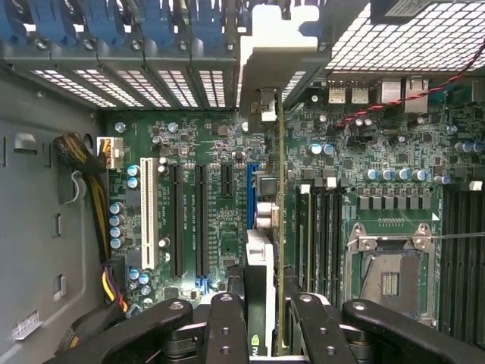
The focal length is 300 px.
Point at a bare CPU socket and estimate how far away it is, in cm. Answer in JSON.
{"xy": [390, 277], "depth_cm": 24.9}
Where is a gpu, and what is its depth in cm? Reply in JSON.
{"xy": [259, 259], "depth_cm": 12.9}
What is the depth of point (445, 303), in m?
0.250
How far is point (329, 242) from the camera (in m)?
0.245
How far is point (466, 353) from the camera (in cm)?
7.6
